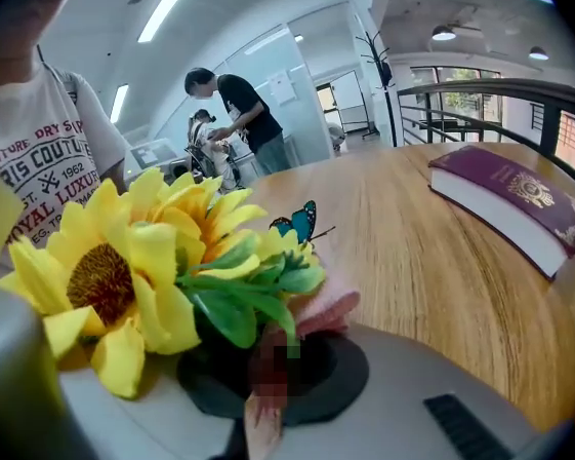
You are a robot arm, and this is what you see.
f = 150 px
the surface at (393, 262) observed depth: 14.5 centimeters
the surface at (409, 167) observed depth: 26.6 centimeters
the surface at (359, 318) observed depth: 11.8 centimeters
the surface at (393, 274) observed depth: 13.5 centimeters
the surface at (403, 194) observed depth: 21.6 centimeters
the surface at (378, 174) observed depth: 29.5 centimeters
